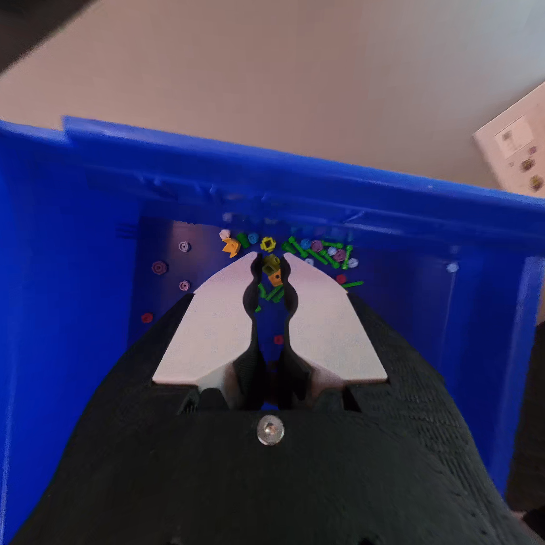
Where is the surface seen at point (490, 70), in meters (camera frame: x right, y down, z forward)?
(0.181, -0.168, 0.190)

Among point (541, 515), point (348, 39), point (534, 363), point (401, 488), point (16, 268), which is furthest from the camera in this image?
point (541, 515)

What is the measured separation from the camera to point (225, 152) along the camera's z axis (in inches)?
2.96

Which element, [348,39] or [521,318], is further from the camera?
[348,39]

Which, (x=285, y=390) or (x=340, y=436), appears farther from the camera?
(x=285, y=390)

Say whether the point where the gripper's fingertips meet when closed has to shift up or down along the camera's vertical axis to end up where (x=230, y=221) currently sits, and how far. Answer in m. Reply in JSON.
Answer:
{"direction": "up", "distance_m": 0.025}

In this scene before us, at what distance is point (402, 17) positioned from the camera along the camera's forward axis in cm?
18.0

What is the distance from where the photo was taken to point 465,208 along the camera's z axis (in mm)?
94

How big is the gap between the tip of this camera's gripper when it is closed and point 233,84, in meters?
0.14

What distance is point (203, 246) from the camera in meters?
0.17

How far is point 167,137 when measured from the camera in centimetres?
7.4

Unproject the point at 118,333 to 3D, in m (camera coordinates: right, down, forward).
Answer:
(-0.109, 0.043, 0.162)

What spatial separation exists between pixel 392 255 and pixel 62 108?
0.882ft

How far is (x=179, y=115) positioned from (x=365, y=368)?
200 mm

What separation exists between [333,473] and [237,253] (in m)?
0.14

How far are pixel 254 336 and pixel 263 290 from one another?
10.1cm

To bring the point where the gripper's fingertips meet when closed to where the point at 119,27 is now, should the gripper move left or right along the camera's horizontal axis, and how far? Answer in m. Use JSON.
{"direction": "left", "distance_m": 0.107}

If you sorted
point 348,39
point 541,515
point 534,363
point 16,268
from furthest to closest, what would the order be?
point 541,515
point 534,363
point 348,39
point 16,268

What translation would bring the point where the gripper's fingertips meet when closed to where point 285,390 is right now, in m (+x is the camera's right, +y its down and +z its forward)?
(0.011, 0.101, 0.035)

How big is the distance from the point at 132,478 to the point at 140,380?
0.079 ft

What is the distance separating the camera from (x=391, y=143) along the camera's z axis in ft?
0.61

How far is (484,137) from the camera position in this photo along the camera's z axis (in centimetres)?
19.4

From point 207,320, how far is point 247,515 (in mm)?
53

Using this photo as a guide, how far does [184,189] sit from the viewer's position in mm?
106

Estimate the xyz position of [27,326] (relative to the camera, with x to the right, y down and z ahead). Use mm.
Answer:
(-105, 23, 98)

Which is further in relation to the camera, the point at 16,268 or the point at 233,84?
the point at 233,84

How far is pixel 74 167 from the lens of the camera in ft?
0.31
